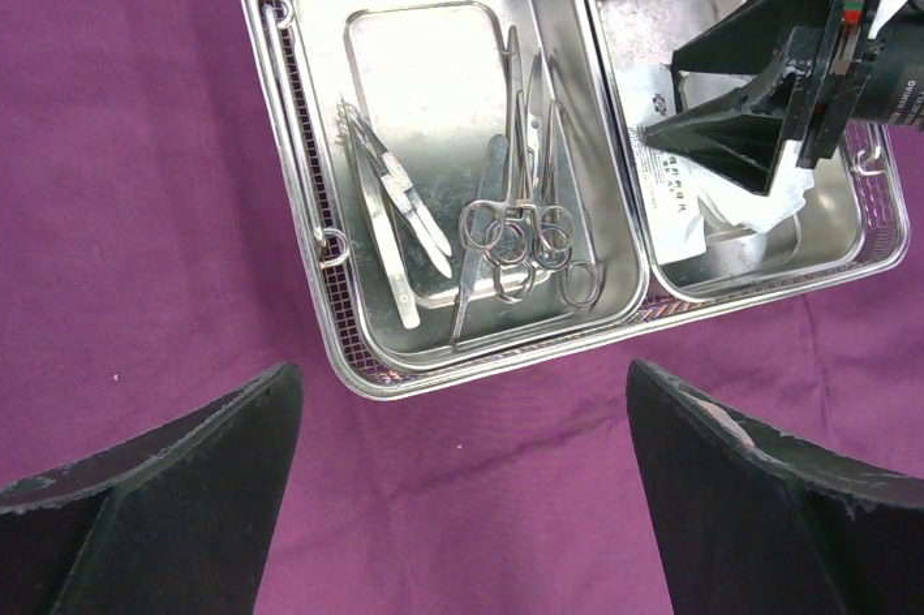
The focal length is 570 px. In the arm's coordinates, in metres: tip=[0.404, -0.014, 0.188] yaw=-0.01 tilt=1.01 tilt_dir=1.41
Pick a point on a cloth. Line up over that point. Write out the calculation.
Cloth: at (108, 299)
Going straight down, the gripper lands at: (406, 371)
Gap right in the image ≈ -0.145 m
Gap up in the image ≈ 0.038 m
Image right, in the arm's axes = (cos(yaw), sin(yaw)) = (cos(-0.01), sin(-0.01)) = (1.000, -0.010)
Image up, in the arm's axes = (-sin(yaw), cos(yaw)) = (0.010, 1.000)
Move = gap right × image right + gap up × image up = -0.145 × (1.000, -0.010) + 0.038 × (0.010, 1.000) = (-0.145, 0.039) m
Goal = tip + move = (0.404, -0.014) + (-0.145, 0.039) = (0.259, 0.025) m
Length of the move = √((-0.145)² + 0.039²) = 0.150 m
Lined up already (within 0.02 m)? 0.150 ≥ 0.02, so no
